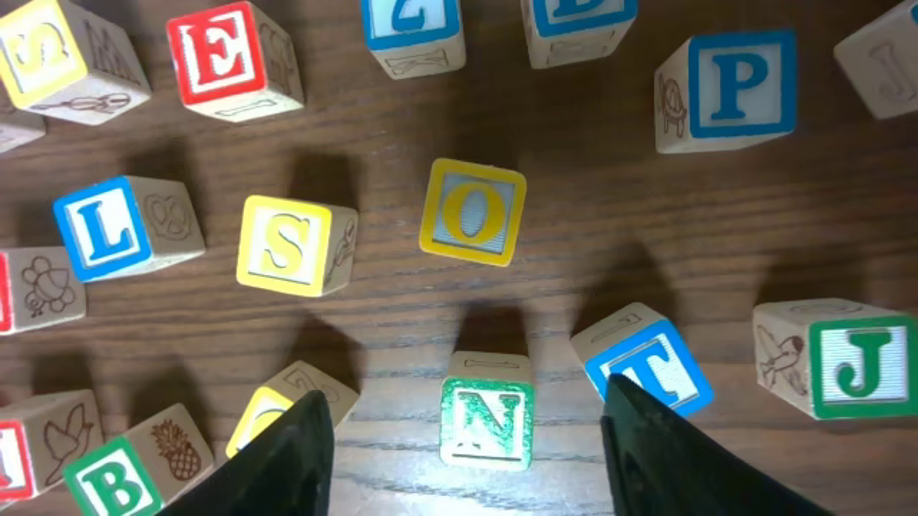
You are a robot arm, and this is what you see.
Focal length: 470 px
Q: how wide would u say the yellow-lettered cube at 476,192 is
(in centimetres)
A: about 3.0 centimetres
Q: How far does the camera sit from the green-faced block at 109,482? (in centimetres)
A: about 16.3 centimetres
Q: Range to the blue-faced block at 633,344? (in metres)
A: about 0.142 metres
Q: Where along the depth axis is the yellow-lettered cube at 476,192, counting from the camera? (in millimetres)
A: about 144 millimetres
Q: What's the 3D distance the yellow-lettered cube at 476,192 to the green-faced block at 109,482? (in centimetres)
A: about 16.4 centimetres
